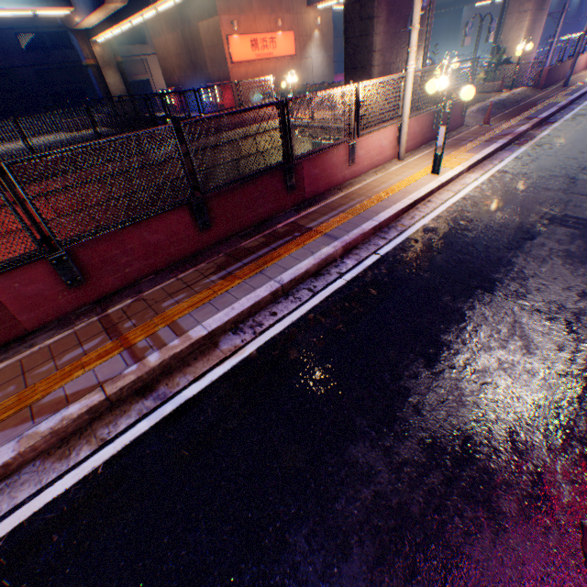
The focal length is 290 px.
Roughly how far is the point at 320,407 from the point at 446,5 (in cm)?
6178

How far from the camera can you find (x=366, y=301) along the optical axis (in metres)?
4.55

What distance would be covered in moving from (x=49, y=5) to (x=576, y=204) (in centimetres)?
3348

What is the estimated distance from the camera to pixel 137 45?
37.6 meters

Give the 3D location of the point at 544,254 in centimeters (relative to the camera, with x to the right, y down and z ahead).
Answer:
(425, -66, 498)

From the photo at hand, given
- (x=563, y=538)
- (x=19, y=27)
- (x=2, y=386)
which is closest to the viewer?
(x=563, y=538)

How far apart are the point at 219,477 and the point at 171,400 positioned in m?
1.16

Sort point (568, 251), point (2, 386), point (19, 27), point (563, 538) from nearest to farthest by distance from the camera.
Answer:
point (563, 538) → point (2, 386) → point (568, 251) → point (19, 27)

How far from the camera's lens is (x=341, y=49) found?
5906cm

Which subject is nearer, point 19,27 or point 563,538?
point 563,538

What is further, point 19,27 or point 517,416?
point 19,27

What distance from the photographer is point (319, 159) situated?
7.14 metres

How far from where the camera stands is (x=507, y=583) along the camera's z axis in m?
2.05

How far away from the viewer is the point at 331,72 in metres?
29.2

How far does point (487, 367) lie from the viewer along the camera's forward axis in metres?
3.40

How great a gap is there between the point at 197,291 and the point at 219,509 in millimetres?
3167

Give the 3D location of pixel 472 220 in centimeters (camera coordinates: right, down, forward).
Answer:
(378, -154, 618)

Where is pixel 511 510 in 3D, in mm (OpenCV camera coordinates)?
(1751, 1744, 2359)

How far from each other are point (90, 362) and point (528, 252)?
7.03m

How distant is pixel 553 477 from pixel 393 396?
140cm

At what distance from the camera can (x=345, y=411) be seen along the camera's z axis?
3.17m

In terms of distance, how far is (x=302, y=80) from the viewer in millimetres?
27266
